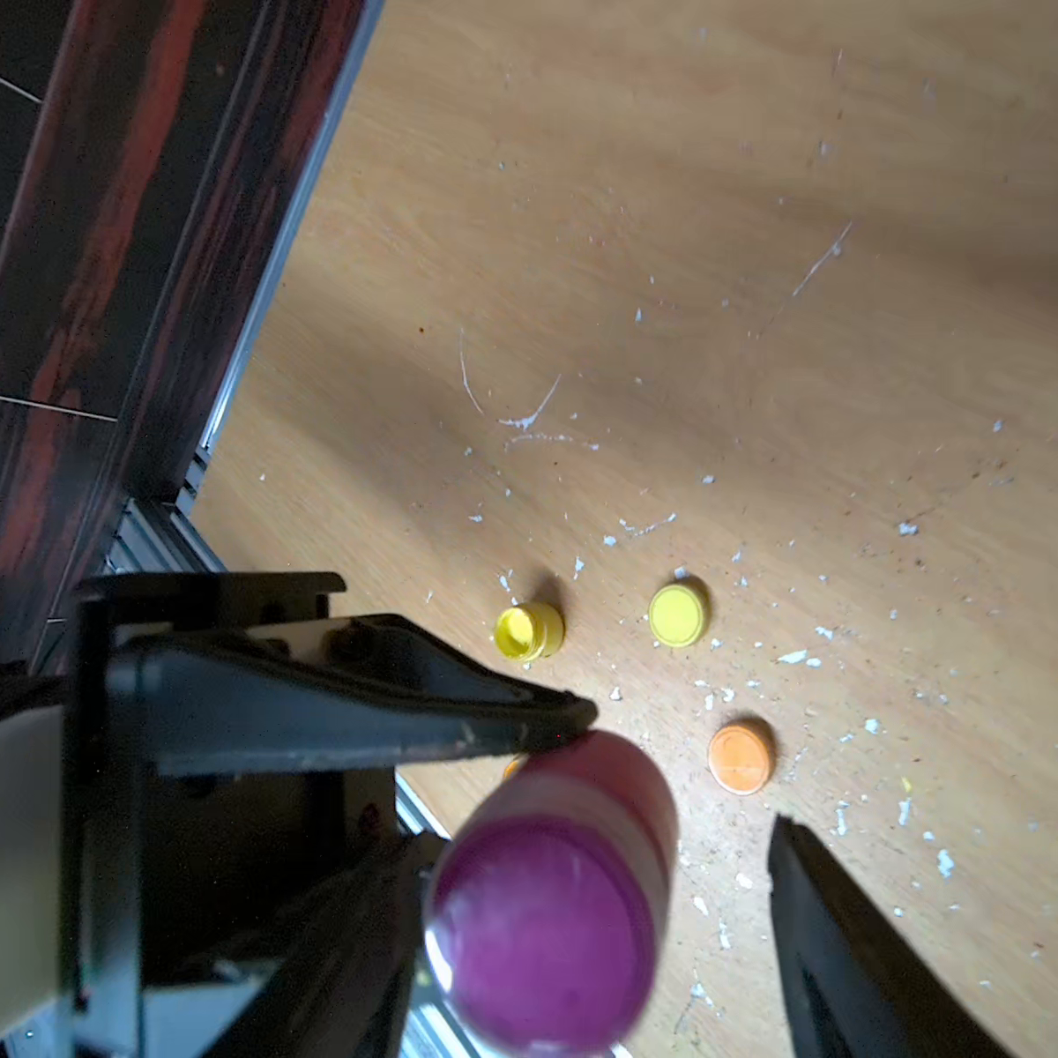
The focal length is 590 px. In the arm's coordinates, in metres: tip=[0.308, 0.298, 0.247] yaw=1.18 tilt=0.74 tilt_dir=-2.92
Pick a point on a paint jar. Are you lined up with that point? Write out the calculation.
Paint jar: pixel (549, 923)
Going straight down, the gripper lands at: (583, 861)
Gap right in the image ≈ 0.005 m, ignoring height (the point only appears left of the landing spot because of the viewpoint)
Gap up in the image ≈ 0.001 m
Image right, in the arm's axes = (cos(yaw), sin(yaw)) = (cos(1.18), sin(1.18)) = (0.381, 0.925)
Image up, in the arm's axes = (-sin(yaw), cos(yaw)) = (-0.925, 0.381)
Move = gap right * image right + gap up * image up = 0.005 * (0.381, 0.925) + 0.001 * (-0.925, 0.381) = (0.001, 0.005) m
Goal = tip + move = (0.308, 0.298) + (0.001, 0.005) = (0.309, 0.303) m
Length of the move = sqrt(0.001^2 + 0.005^2) = 0.005 m
Lined up (within 0.02 m)? 0.005 < 0.02, so yes
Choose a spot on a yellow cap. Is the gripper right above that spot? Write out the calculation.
Yellow cap: pixel (677, 614)
Going straight down, the gripper lands at: (583, 861)
Gap right in the image ≈ -0.062 m, ignoring height (the point only appears right of the landing spot because of the viewpoint)
Gap up in the image ≈ 0.033 m
Image right, in the arm's axes = (cos(yaw), sin(yaw)) = (cos(1.18), sin(1.18)) = (0.381, 0.925)
Image up, in the arm's axes = (-sin(yaw), cos(yaw)) = (-0.925, 0.381)
Move = gap right * image right + gap up * image up = -0.062 * (0.381, 0.925) + 0.033 * (-0.925, 0.381) = (-0.054, -0.045) m
Goal = tip + move = (0.308, 0.298) + (-0.054, -0.045) = (0.254, 0.253) m
Length of the move = sqrt((-0.054)^2 + (-0.045)^2) = 0.070 m
Lined up (within 0.02 m)? 0.070 >= 0.02, so no
